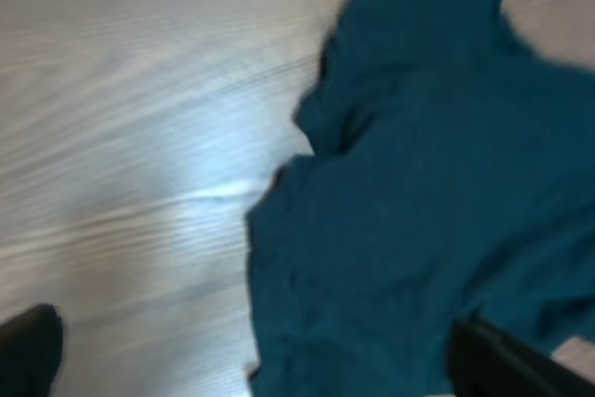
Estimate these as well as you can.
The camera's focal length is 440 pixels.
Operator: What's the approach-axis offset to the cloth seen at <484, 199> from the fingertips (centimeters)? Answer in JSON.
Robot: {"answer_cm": 29}
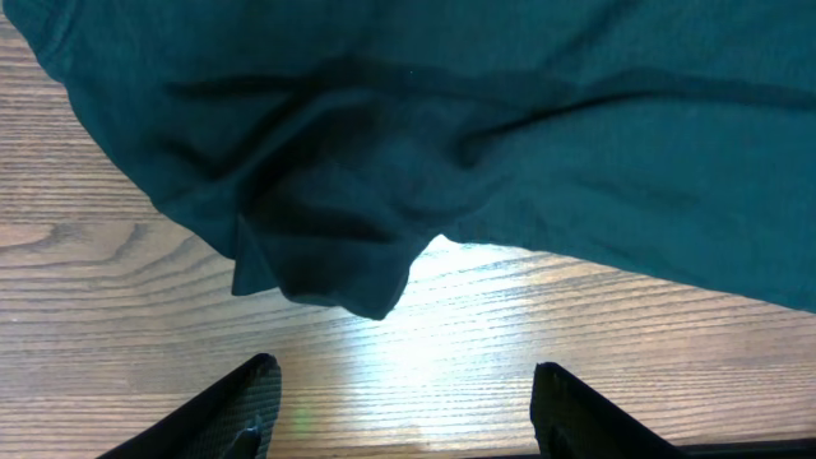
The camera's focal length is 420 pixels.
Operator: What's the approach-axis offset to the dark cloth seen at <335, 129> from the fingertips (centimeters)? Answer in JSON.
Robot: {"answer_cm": 12}
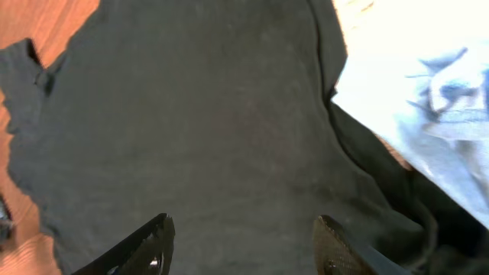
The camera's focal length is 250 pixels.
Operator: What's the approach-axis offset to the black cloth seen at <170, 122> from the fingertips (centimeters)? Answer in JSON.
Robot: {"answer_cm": 18}
